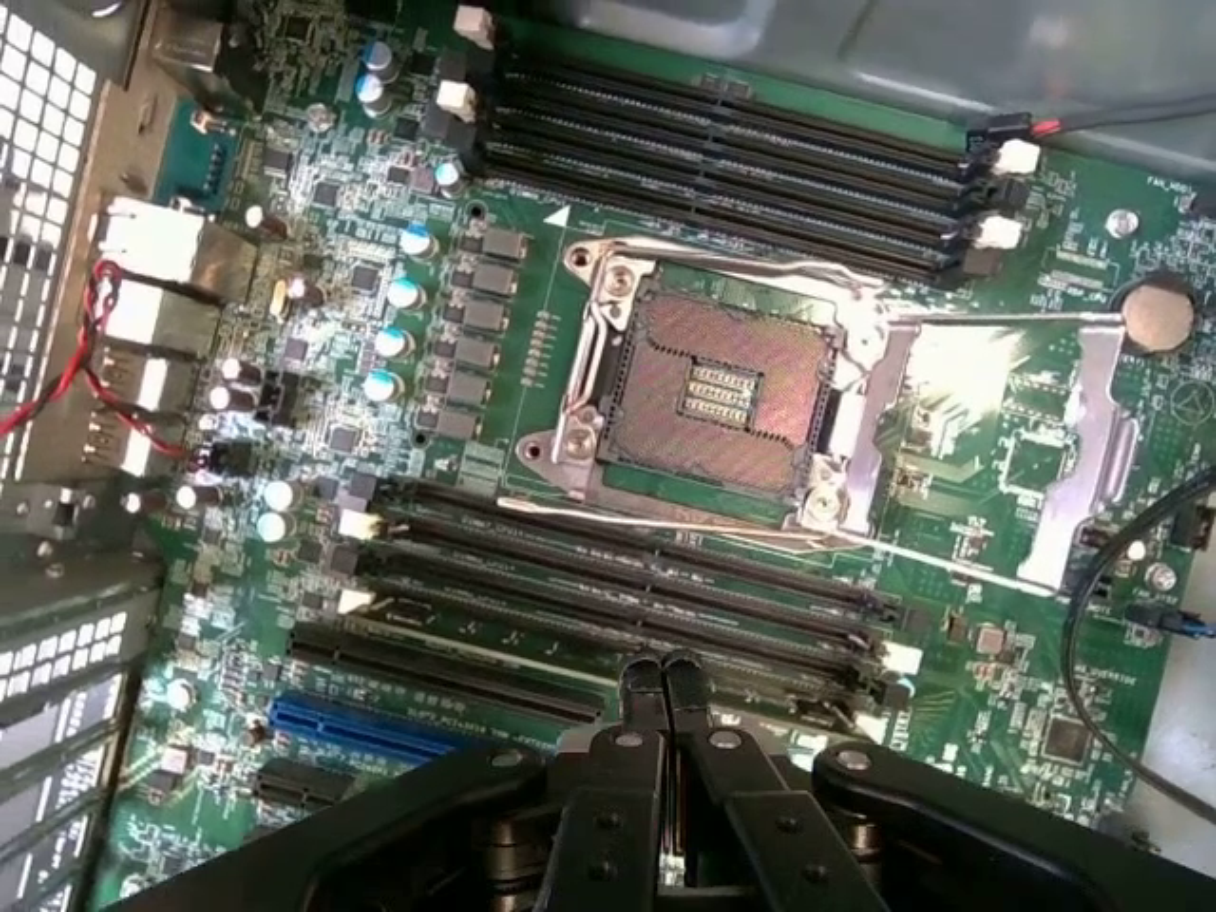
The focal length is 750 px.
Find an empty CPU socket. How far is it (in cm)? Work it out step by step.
Location: (722, 388)
Edge pixels: (617, 372), (821, 416)
Size in the image = √((821 - 617)² + (416 - 372)²) = 209 px
True size ≈ 5.8 cm
Depth = focal length × true size / size in the image = 750 × 5.8 / 209 = 20.8 cm
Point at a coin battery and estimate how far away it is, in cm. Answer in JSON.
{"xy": [1156, 316], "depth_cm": 20.4}
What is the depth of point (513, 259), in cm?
20.6
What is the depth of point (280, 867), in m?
0.08
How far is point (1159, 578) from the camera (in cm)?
20.6
